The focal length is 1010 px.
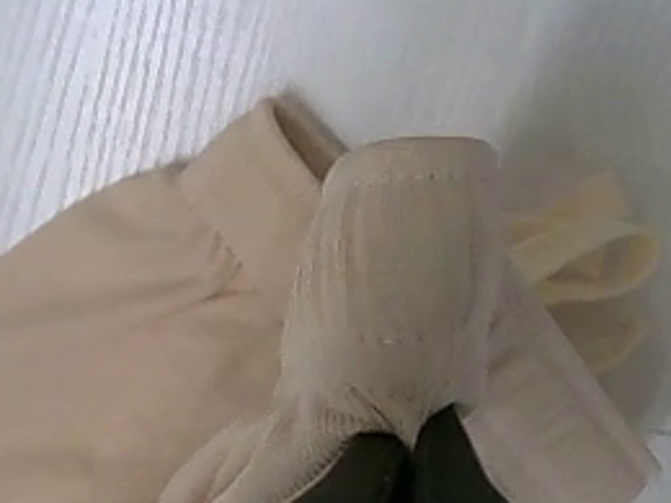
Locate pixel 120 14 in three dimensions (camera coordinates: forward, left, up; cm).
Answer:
(26.7, 5.4, 6.0)

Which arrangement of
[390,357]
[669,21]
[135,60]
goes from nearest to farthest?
[390,357], [669,21], [135,60]

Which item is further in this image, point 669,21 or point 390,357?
point 669,21

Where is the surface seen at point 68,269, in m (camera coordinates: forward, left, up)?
(0.283, 0.071, -0.005)

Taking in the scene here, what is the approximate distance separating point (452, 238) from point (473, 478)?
0.051 metres

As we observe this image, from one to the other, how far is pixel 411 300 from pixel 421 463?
3.7 cm

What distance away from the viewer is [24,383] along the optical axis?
29.2cm

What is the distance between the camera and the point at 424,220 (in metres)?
0.154

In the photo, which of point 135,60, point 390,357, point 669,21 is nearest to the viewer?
point 390,357

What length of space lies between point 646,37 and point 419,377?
148mm

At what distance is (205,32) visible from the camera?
0.266 m

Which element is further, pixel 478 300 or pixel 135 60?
pixel 135 60

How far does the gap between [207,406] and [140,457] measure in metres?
0.025

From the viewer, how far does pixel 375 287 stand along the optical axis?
0.487 feet

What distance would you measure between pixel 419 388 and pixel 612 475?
0.340 ft

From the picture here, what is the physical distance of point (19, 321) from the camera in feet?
0.947

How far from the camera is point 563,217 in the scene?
0.261 metres

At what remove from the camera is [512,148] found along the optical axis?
0.263 meters

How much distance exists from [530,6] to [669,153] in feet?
0.173

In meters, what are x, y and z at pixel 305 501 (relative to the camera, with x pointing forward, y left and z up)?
(0.103, 0.003, -0.025)

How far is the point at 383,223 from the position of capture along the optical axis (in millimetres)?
155

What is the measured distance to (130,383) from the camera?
285 mm
